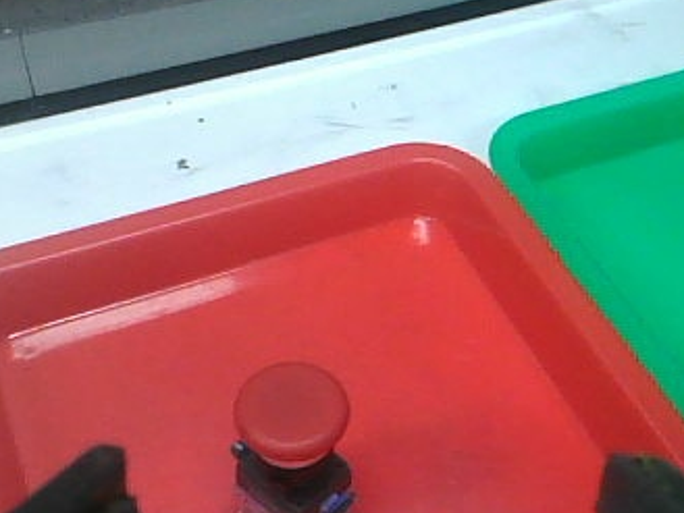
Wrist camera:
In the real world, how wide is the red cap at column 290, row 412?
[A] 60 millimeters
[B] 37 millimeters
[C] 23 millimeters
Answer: B
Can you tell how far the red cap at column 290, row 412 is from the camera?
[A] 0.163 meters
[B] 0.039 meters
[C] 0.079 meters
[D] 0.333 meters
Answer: D
